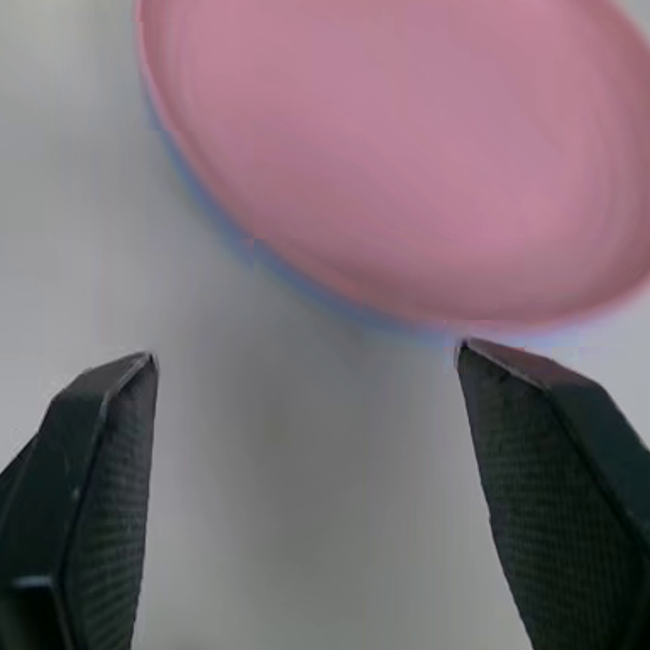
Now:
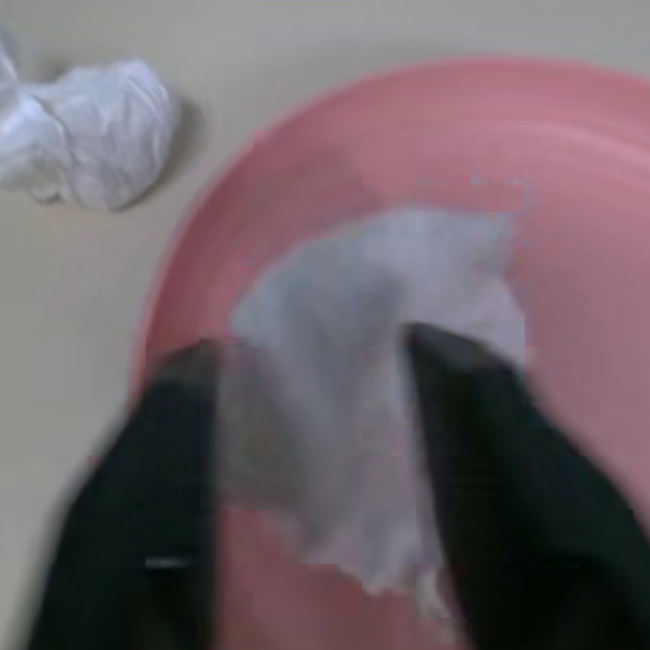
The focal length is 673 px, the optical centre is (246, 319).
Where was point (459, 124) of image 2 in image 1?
out of view
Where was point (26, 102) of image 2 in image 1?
out of view
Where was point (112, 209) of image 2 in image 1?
out of view
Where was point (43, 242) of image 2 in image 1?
out of view
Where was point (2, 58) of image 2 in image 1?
out of view
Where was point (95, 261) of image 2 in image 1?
[77, 2]
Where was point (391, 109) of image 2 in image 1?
out of view
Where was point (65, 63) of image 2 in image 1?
out of view
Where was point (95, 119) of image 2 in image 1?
out of view
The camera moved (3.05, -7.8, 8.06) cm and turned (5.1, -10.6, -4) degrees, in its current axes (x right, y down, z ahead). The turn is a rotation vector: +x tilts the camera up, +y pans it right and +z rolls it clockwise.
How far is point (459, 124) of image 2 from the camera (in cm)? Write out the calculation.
Match in image 1: out of view, so can't triangulate
Depth by eye: about 17.9 cm
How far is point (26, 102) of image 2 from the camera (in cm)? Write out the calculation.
Match in image 1: out of view, so can't triangulate
Depth by eye: about 15.5 cm
